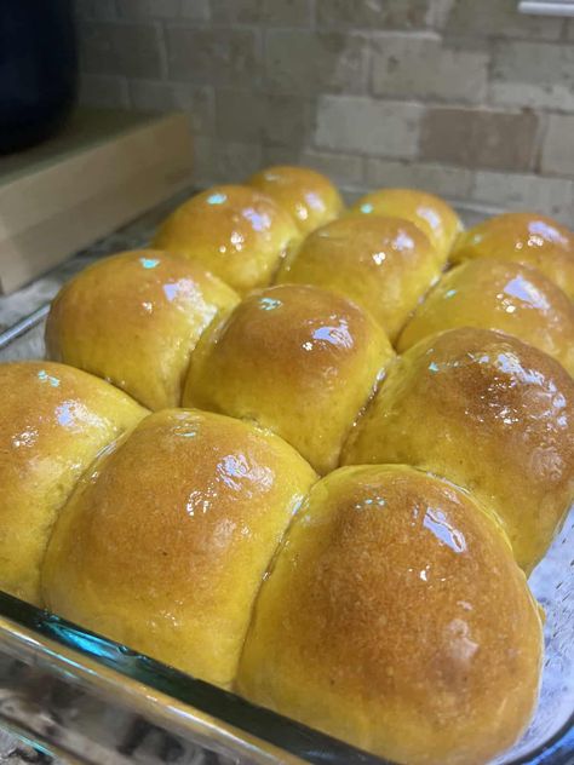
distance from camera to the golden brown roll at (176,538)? 11.8 inches
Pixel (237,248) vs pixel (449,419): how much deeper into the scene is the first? 3.8 inches
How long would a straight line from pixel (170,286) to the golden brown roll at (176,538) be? 4.6 inches
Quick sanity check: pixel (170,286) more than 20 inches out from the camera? no
